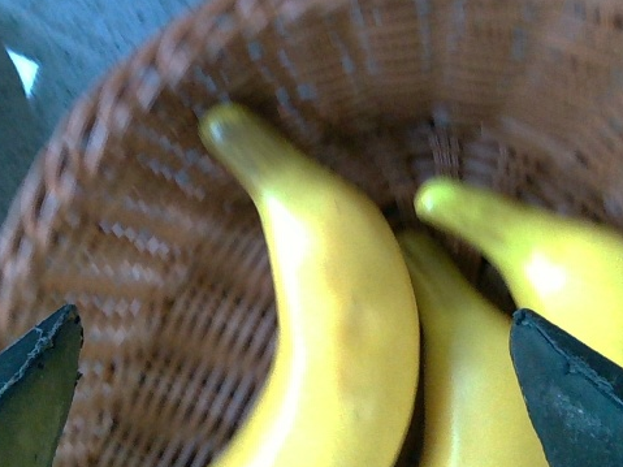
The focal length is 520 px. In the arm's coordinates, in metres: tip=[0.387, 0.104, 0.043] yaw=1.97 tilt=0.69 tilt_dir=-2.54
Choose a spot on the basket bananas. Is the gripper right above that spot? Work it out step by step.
Basket bananas: at (338, 344)
Going straight down, the gripper lands at: (304, 313)
Gap right in the picture ≈ 0.009 m
Gap up in the picture ≈ -0.007 m
Picture right, in the arm's axes = (cos(yaw), sin(yaw)) = (cos(1.97), sin(1.97)) = (-0.389, 0.921)
Picture up, in the arm's axes = (-sin(yaw), cos(yaw)) = (-0.921, -0.389)
Move = gap right × picture right + gap up × picture up = 0.009 × (-0.389, 0.921) + (-0.007) × (-0.921, -0.389) = (0.003, 0.011) m
Target = tip + move = (0.387, 0.104) + (0.003, 0.011) = (0.390, 0.115) m
Length of the move = √(0.003² + 0.011²) = 0.011 m
Lined up (within 0.02 m)? 0.011 < 0.02, so yes
